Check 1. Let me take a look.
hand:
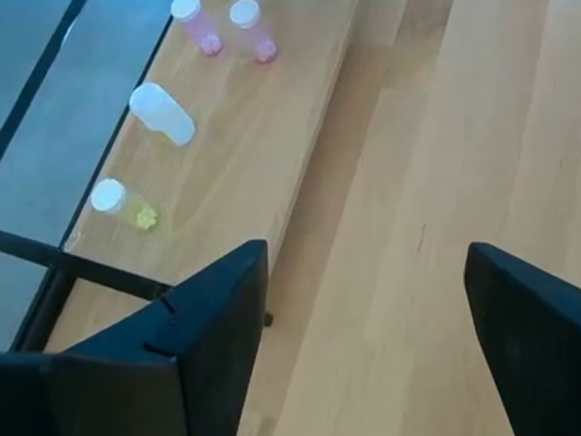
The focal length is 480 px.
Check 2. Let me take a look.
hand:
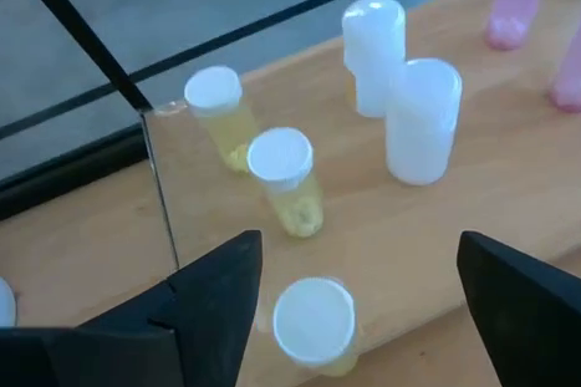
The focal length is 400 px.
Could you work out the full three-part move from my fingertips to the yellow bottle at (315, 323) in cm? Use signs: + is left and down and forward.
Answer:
1.2, 3.0, 0.9
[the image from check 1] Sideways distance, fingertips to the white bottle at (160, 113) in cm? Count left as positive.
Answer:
15.0
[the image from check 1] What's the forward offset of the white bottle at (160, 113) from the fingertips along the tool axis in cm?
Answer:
30.2
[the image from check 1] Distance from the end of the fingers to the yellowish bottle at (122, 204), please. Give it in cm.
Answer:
31.6
